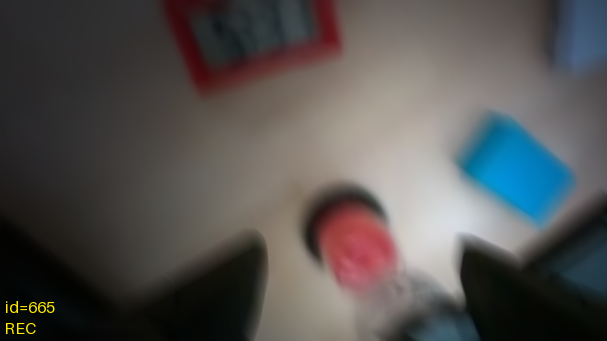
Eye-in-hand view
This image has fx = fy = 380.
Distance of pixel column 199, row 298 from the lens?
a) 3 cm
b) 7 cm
b)

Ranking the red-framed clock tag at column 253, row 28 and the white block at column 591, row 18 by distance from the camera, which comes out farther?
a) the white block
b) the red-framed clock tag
a)

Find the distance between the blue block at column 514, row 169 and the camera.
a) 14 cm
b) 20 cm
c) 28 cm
b)

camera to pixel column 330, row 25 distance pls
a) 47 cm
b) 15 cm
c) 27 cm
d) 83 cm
b)

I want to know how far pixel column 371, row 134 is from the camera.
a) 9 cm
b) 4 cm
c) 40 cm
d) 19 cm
d)

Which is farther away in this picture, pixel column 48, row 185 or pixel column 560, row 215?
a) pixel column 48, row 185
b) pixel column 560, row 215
b)

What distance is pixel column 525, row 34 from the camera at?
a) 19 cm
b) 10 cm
a)

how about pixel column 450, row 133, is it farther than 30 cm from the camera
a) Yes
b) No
b)

